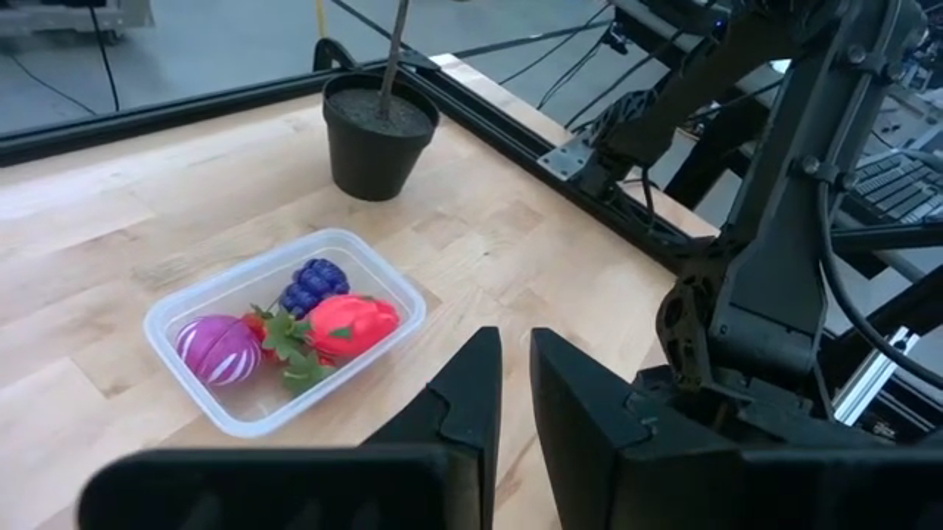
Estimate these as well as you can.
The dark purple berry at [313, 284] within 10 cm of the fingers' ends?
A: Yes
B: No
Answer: B
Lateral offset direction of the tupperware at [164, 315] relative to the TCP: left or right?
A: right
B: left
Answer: B
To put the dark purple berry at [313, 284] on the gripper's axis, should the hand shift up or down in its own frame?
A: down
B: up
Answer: A
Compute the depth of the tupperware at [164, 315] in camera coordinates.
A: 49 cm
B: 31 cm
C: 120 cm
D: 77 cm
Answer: B
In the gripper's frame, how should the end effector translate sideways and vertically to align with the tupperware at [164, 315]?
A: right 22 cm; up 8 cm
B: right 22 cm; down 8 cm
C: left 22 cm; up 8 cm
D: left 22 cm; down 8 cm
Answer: D
